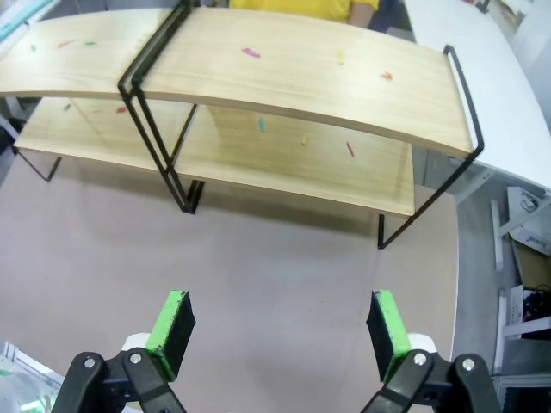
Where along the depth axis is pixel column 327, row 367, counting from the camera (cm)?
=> approximately 51.8 centimeters
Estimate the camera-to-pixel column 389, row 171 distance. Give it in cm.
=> approximately 49.9 centimeters
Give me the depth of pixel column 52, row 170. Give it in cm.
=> approximately 65.1 centimeters
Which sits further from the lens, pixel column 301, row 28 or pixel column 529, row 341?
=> pixel column 529, row 341
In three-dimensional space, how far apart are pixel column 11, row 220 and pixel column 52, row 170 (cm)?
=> approximately 17.7 centimeters
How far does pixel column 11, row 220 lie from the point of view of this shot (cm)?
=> approximately 59.1 centimeters
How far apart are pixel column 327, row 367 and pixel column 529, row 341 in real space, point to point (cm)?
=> approximately 168.1 centimeters
